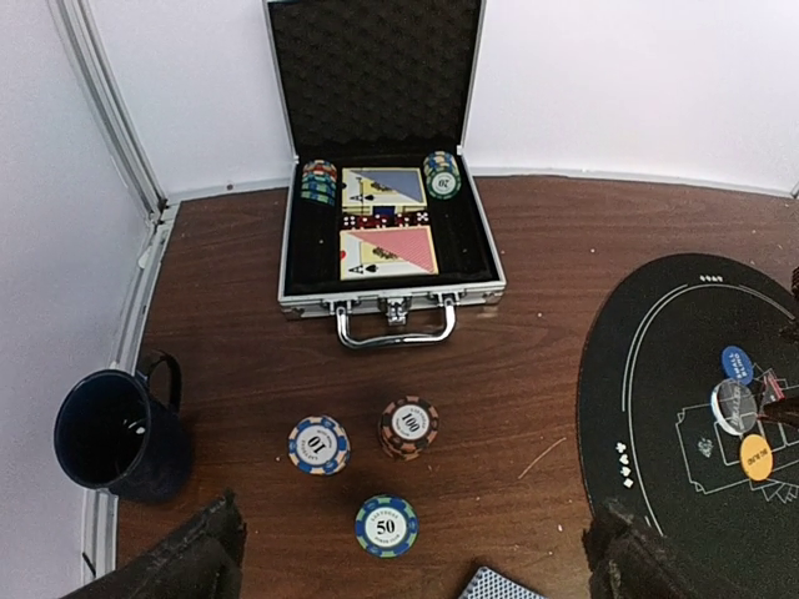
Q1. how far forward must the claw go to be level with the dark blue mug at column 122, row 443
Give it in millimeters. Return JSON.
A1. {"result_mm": 155}

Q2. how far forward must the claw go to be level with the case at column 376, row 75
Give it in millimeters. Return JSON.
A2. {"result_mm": 386}

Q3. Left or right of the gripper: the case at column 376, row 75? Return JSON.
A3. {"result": "left"}

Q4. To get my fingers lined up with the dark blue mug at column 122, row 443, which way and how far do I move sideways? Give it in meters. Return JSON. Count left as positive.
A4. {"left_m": 0.251}

